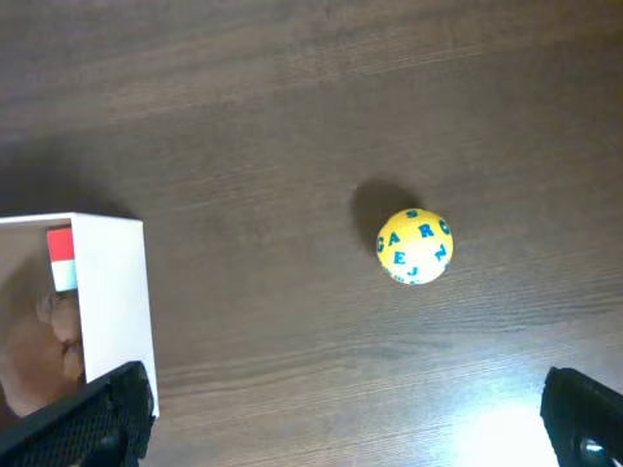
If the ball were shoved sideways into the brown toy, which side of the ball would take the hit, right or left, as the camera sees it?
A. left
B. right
A.

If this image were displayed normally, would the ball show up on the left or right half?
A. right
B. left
A.

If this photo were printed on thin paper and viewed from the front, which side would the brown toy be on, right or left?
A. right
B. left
B.

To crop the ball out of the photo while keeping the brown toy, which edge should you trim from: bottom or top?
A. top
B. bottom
A.

